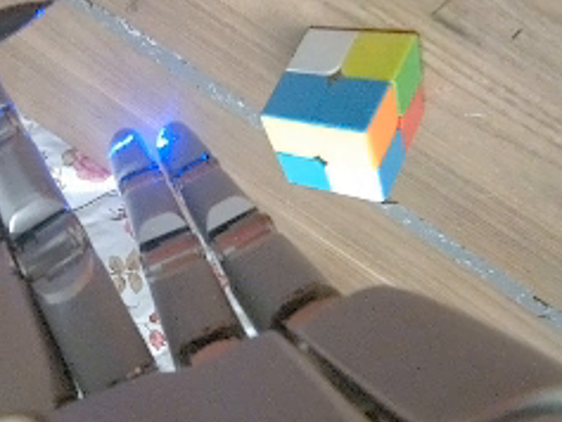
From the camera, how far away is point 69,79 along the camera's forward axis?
1.383 ft

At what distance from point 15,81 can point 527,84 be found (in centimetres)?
41.7

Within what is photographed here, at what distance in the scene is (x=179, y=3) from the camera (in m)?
0.291

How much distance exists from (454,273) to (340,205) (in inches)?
3.39

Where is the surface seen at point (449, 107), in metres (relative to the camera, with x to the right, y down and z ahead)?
(0.070, -0.042, 0.281)

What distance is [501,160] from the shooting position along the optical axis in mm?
297

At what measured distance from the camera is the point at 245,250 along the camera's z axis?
12.1 cm

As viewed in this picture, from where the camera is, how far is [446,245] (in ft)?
1.266

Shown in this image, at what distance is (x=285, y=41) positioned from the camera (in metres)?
0.286

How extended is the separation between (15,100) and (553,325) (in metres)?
0.493

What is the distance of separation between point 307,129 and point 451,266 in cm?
19.7

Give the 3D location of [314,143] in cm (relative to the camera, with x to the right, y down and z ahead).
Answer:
(1.1, -2.7, 25.3)

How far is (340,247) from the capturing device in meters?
0.460

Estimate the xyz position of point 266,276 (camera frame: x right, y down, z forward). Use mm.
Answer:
(-4, 13, 114)

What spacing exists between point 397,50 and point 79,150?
401mm

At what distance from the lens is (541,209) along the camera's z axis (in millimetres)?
316

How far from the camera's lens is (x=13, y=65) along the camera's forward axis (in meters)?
0.450

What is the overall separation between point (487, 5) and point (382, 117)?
0.156 ft
